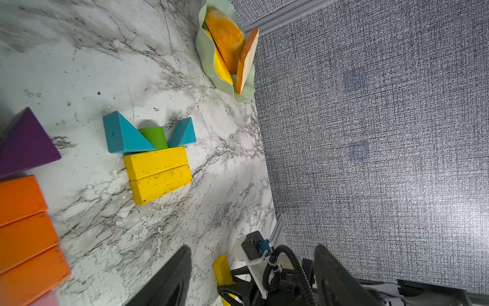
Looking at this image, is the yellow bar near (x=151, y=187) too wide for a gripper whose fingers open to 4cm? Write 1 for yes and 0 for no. 0
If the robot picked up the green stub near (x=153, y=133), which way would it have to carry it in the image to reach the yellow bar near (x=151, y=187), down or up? down
